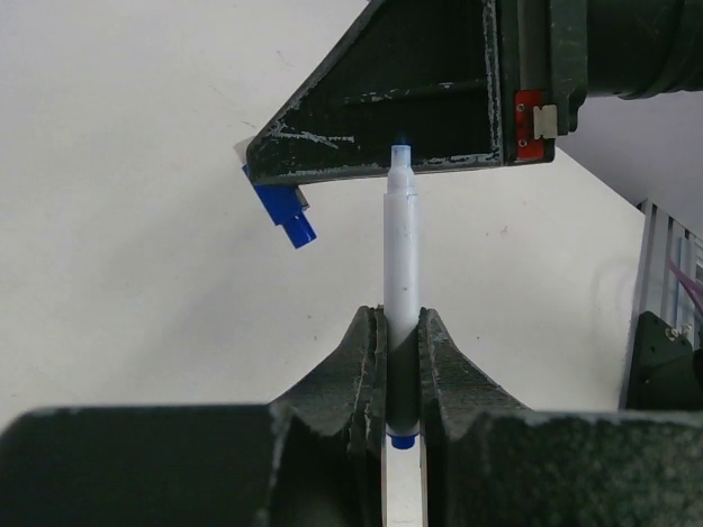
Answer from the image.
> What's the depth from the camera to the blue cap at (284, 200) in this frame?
Its depth is about 167 mm.
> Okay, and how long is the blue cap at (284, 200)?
About 22 mm, I think.
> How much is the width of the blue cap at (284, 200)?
Around 13 mm across.
